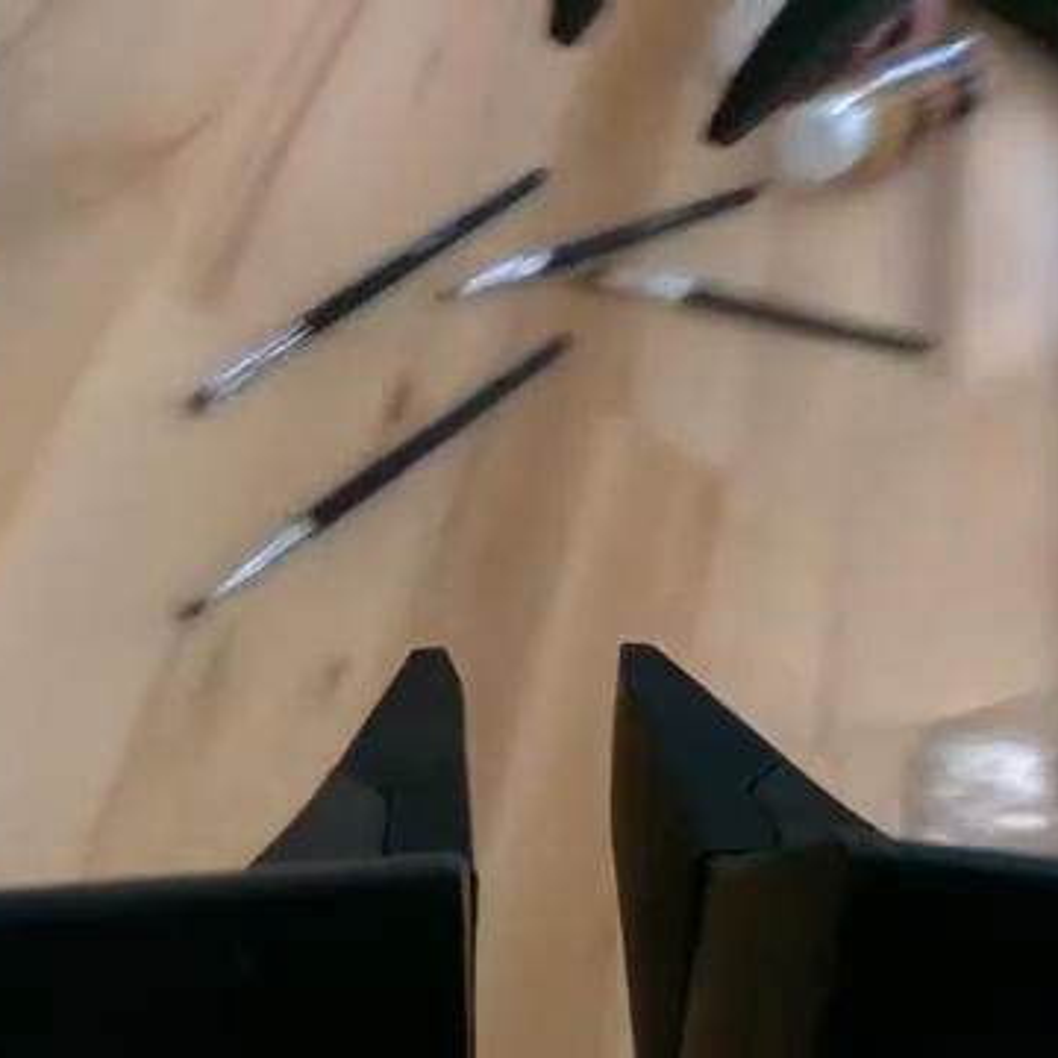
So if the bottle located at (862, 121) were to go to where the paint brush located at (374, 480) is, what's that move in the camera's left/right, up/down and forward/back? A rough figure will do.
Answer:
Left by 16 centimetres; down by 13 centimetres; back by 8 centimetres
Is the bottle less than 5.8 centimetres in width? True or false?
Answer:
True
